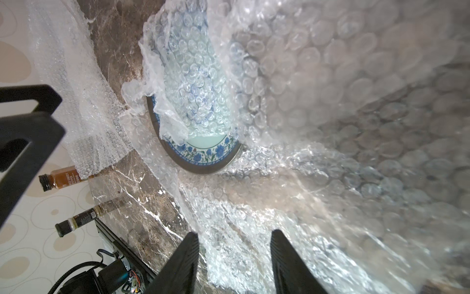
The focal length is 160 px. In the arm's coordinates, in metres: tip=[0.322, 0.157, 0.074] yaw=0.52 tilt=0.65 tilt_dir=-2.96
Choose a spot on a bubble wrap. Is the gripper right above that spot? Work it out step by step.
Bubble wrap: at (254, 203)
Where the gripper would land: (277, 191)
Offset right in the image: about -0.023 m
Offset up in the image: about -0.020 m
Image right, in the arm's axes = (cos(yaw), sin(yaw)) = (cos(0.52), sin(0.52)) = (0.868, 0.497)
Image up, in the arm's axes = (-sin(yaw), cos(yaw)) = (-0.497, 0.868)
Move = offset right * image right + offset up * image up = -0.023 * (0.868, 0.497) + (-0.020) * (-0.497, 0.868) = (-0.010, -0.029) m
New position = tip + move = (0.322, 0.157) + (-0.010, -0.029) = (0.312, 0.128) m
Distance to move = sqrt((-0.010)^2 + (-0.029)^2) = 0.031 m
Lined up (within 0.02 m)? 0.031 >= 0.02, so no
